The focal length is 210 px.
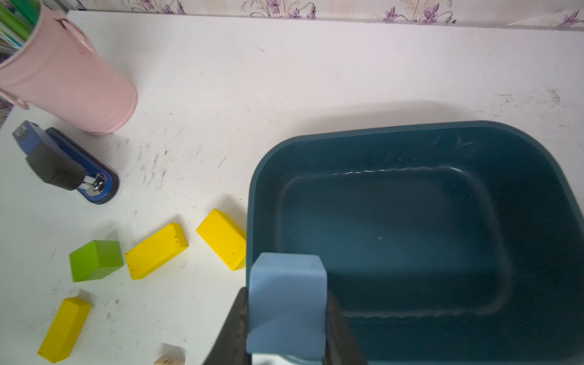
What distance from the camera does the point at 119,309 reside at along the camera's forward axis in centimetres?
23.3

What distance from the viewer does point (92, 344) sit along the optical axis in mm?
226

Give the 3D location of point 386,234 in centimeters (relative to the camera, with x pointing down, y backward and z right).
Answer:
(5.0, -22.3, 9.8)

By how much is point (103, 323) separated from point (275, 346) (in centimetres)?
26.5

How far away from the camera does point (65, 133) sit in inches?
12.07

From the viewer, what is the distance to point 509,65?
26.8 cm

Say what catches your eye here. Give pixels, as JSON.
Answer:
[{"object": "dark teal bin", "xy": [412, 136]}]

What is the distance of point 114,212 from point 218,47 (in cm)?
26.1

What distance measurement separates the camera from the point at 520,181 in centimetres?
18.0

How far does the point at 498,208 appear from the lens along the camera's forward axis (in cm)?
19.7

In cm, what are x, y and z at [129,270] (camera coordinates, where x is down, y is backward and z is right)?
(8.8, -22.9, -17.6)

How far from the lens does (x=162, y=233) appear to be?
0.236m

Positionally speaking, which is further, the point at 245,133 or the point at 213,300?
the point at 245,133

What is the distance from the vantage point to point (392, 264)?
0.215m

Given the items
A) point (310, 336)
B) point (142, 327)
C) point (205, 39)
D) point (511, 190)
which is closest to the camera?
point (310, 336)

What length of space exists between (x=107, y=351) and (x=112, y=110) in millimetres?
266

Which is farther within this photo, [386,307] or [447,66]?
[447,66]

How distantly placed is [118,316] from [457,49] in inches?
19.93
